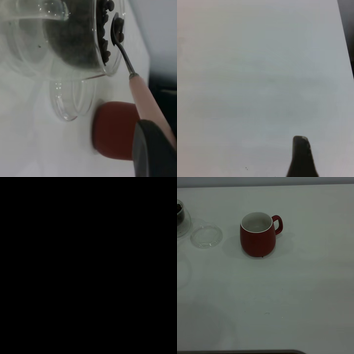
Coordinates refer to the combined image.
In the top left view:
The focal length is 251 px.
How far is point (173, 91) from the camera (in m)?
1.175
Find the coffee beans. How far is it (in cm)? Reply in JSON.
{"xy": [106, 16], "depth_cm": 23.1}
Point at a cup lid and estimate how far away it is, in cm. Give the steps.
Location: (71, 99)
Edge pixels: (72, 81), (75, 119)
Apparent size = sqrt((75 - 72)**2 + (119 - 81)**2) = 38 px
Actual size ~ 5.4 cm
Depth = focal length * actual size / apparent size = 251 * 5.4 / 38 = 35.7 cm
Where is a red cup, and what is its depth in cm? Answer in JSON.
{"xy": [114, 129], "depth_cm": 37.8}
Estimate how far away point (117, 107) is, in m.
0.401
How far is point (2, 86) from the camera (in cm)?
21.3
